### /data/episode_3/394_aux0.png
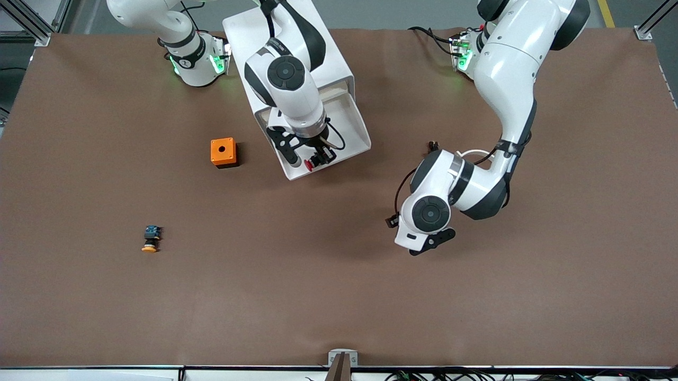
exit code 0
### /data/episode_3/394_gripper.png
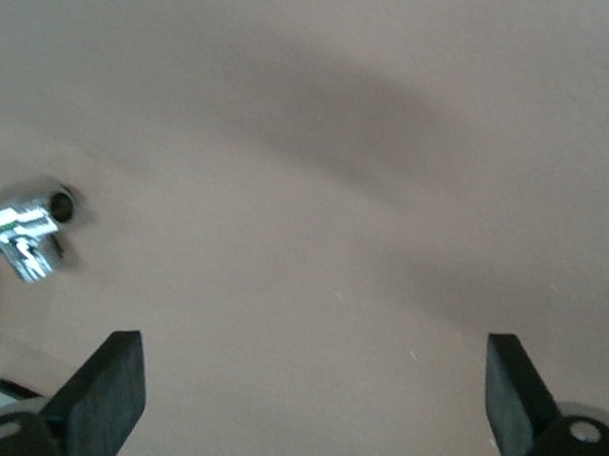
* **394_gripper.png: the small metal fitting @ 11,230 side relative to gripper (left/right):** Left
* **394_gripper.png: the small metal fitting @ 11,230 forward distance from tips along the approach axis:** 89 mm
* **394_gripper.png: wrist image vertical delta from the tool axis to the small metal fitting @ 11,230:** 18 mm up
